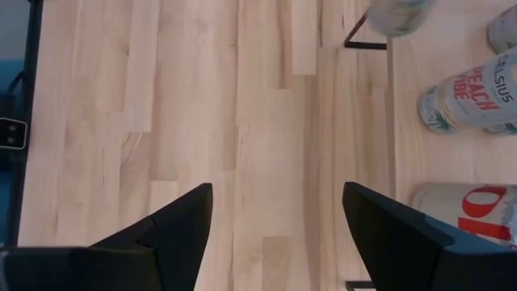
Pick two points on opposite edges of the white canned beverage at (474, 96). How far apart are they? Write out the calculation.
Real span ≈ 5.3 cm
Edge pixels: (463, 72), (489, 126)
Span in pixels = √((489 − 463)² + (126 − 72)²) = 60 px
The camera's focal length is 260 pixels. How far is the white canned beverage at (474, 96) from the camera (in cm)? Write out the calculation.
Distance = focal length × real span ÷ span in pixels = 260 × 5.3 ÷ 60 = 23.0 cm
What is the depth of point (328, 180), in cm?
43.3
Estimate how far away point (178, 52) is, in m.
0.446
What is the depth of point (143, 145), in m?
0.428
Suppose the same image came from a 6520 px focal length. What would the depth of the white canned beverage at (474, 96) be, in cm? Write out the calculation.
Distance = focal length × real span ÷ span in pixels = 6520 × 5.3 ÷ 60 = 575.9 cm
